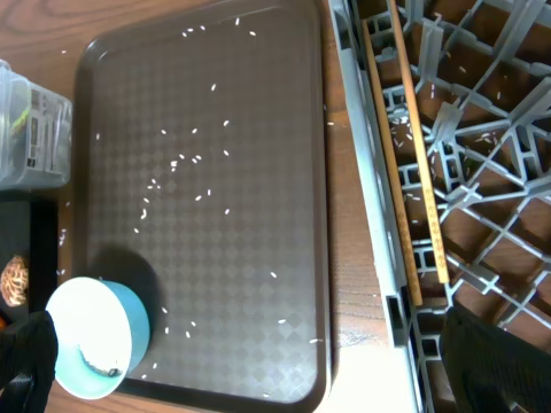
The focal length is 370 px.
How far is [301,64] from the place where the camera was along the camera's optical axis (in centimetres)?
35.7

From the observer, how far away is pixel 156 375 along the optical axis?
1.263 feet

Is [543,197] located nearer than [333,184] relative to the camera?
Yes

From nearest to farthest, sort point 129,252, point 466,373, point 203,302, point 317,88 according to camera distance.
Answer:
point 466,373 < point 317,88 < point 203,302 < point 129,252

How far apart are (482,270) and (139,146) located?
13.76 inches

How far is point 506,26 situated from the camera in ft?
0.839

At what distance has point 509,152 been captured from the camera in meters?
0.293

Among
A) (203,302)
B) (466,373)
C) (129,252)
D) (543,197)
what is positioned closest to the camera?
(466,373)

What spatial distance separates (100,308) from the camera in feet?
1.286

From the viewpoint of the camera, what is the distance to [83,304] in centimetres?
39.0

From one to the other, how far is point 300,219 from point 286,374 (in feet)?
0.467

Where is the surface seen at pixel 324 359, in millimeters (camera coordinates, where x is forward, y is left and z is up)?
(332, -42, -135)

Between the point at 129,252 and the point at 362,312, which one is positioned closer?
the point at 362,312

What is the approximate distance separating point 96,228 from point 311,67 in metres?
0.299

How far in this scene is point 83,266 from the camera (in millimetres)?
427

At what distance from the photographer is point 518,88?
11.62 inches

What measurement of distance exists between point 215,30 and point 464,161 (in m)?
0.275

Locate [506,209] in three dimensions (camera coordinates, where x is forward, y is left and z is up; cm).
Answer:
(29.1, -17.4, -0.2)

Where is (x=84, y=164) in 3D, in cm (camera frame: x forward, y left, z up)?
(43.6, 23.2, 5.1)

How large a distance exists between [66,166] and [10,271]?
5.79 inches

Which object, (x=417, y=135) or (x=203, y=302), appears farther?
(x=203, y=302)

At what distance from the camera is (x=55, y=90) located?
46.5 centimetres

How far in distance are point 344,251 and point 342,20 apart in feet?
0.608
